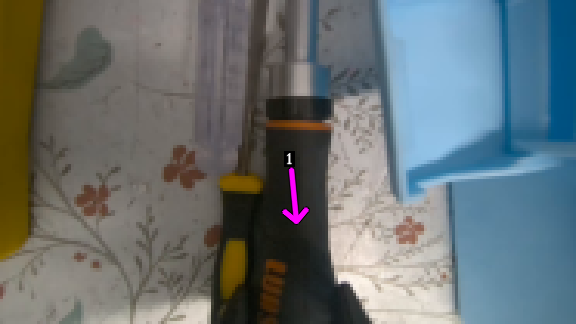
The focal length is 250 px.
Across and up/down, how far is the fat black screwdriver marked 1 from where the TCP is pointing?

right by 0.3 centimeters and up by 3.2 centimeters

